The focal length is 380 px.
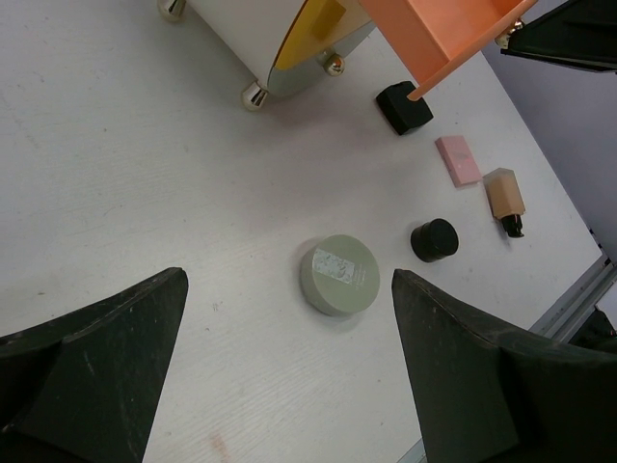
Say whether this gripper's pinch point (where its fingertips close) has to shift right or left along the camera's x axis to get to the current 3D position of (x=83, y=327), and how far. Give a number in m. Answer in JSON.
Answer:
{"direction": "left", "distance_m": 0.045}

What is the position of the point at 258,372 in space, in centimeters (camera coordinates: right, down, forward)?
(-3.6, 11.6, 31.9)

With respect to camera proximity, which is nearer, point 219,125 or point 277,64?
point 277,64

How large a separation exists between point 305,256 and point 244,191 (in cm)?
8.6

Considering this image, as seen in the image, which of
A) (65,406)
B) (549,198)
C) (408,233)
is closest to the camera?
(65,406)

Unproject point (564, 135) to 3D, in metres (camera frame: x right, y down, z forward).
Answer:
(0.481, -0.182, 0.684)

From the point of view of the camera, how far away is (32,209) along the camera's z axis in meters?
0.283

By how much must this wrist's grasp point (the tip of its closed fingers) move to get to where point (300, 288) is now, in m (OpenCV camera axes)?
(0.004, 0.035, 0.213)

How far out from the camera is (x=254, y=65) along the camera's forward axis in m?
0.328

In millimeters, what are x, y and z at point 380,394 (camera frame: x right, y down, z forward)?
(76, 154, 364)

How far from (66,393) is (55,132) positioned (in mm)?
301

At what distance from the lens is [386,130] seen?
494 mm

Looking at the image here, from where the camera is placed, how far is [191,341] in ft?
0.994

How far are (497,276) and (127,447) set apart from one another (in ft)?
1.652

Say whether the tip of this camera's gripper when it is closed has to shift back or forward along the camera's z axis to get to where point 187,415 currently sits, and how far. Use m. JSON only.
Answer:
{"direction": "forward", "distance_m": 0.135}

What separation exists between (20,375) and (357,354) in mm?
333

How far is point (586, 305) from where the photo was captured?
0.571 metres

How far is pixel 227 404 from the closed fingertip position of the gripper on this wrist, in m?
0.198

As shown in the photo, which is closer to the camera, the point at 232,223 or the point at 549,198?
the point at 232,223

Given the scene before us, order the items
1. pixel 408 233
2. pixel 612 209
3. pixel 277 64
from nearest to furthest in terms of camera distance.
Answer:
pixel 277 64
pixel 408 233
pixel 612 209

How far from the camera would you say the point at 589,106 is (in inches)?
25.40

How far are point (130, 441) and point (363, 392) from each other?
289 mm

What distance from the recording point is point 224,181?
1.192 ft

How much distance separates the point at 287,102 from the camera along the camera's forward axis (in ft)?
1.423

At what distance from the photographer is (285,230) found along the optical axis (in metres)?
0.377

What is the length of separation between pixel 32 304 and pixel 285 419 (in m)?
0.212

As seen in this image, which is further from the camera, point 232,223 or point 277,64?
point 232,223
